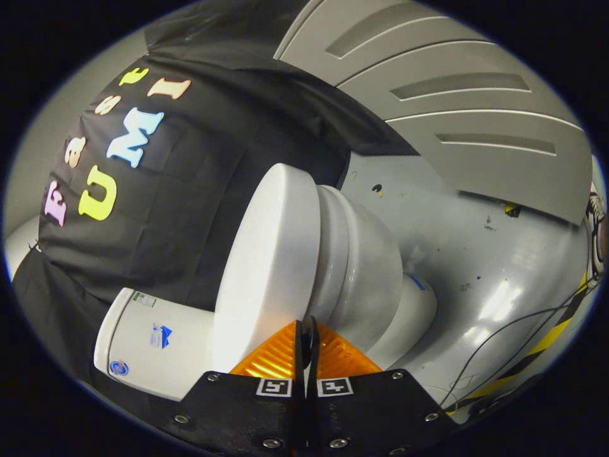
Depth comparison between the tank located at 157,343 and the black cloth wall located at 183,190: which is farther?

black cloth wall

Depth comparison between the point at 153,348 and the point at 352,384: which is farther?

point at 153,348

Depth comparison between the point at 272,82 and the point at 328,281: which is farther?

point at 272,82

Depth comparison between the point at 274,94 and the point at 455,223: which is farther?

point at 274,94

